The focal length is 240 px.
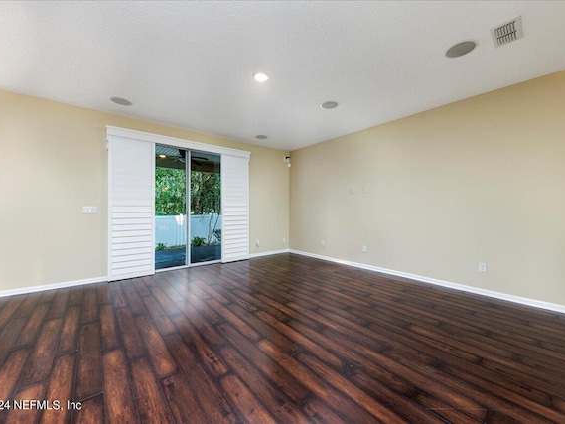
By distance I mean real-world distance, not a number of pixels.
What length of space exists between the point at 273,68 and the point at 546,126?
3.31 metres

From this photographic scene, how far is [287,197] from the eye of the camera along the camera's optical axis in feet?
21.9

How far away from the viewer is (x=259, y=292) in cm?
347

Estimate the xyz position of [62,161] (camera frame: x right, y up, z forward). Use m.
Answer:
(-3.36, 0.78, 3.80)

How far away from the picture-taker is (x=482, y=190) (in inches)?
127

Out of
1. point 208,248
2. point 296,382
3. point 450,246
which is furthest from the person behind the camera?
point 208,248

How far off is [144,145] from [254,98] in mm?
2304

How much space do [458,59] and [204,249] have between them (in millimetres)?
5136

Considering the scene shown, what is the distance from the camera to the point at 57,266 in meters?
3.76

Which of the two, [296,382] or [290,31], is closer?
[296,382]

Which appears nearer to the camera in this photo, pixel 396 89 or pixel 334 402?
pixel 334 402

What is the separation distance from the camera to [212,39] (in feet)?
7.52

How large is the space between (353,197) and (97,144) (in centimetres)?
469

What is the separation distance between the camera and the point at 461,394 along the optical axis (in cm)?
152

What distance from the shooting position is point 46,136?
3692 mm

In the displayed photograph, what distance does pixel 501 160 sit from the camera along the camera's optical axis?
3.06 metres

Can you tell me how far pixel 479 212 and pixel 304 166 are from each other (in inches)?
152

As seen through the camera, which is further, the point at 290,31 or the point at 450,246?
the point at 450,246

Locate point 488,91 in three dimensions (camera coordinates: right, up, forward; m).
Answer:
(2.80, 1.63, 3.15)

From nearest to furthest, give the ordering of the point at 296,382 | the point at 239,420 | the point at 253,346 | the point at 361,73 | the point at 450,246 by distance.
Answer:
1. the point at 239,420
2. the point at 296,382
3. the point at 253,346
4. the point at 361,73
5. the point at 450,246

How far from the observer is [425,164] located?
3.82m

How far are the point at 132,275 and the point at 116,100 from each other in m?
2.83

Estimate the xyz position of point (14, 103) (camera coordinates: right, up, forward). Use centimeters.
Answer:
(-373, 151, 350)
